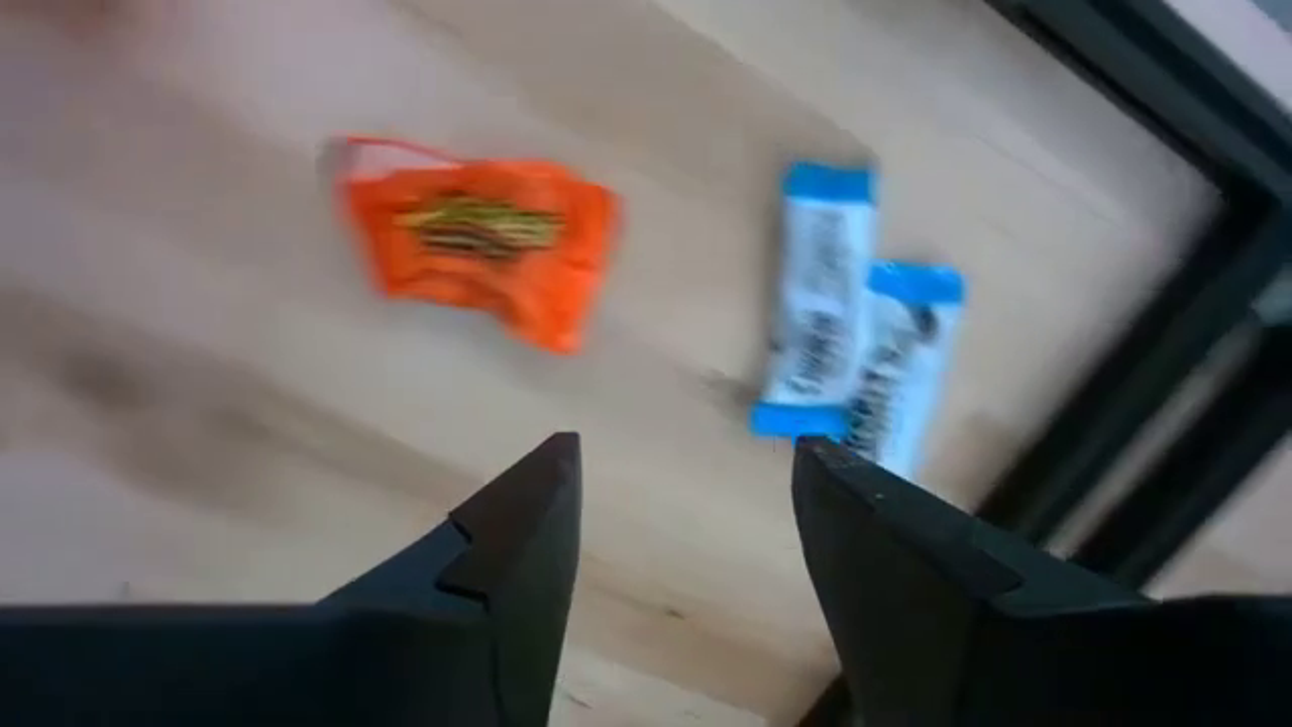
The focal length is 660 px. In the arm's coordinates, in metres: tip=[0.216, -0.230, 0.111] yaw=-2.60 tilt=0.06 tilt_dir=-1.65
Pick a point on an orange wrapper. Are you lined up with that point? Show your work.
Orange wrapper: at (487, 231)
Where the gripper would land: (661, 307)
Error right in the picture ~ -0.053 m
Error up in the picture ~ 0.027 m
Picture right, in the arm's axes = (cos(yaw), sin(yaw)) = (cos(-2.60), sin(-2.60)) = (-0.857, -0.516)
Picture up, in the arm's axes = (-sin(yaw), cos(yaw)) = (0.516, -0.857)
Move = error right * picture right + error up * picture up = -0.053 * (-0.857, -0.516) + 0.027 * (0.516, -0.857) = (0.059, 0.004) m
Goal = tip + move = (0.216, -0.230) + (0.059, 0.004) = (0.275, -0.226) m
Length of the move = sqrt(0.059**2 + 0.004**2) = 0.059 m
Lined up (within 0.02 m)? 0.059 >= 0.02, so no
